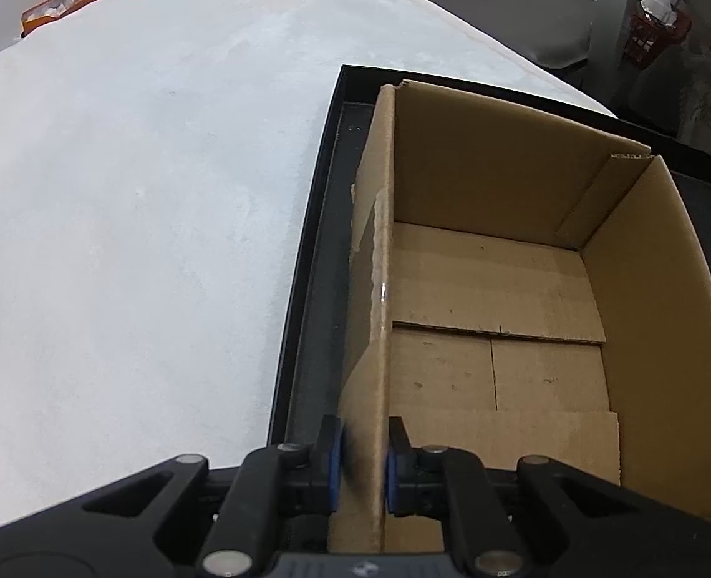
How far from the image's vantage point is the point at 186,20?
40.9 centimetres

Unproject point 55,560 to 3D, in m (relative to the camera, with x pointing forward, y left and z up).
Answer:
(0.049, 0.045, -0.039)

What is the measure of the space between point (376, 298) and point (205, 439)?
118 millimetres

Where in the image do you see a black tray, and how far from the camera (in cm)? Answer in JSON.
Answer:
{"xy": [310, 288], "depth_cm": 24.7}

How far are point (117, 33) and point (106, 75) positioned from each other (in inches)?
3.68

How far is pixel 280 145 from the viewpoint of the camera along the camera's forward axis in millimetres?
308

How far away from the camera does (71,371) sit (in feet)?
0.691

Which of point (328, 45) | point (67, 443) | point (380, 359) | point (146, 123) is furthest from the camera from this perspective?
point (328, 45)

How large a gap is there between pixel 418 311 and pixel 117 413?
0.158m

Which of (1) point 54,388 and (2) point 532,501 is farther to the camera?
(1) point 54,388

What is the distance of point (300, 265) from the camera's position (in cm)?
23.2

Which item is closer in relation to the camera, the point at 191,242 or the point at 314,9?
the point at 191,242

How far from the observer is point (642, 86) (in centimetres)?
70.9

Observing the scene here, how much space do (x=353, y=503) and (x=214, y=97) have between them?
322mm

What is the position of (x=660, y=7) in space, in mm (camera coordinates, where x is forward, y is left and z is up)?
(527, -486, 467)

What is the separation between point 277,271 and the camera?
25.3cm

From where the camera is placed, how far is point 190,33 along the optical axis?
39.4 centimetres

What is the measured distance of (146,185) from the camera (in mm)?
281
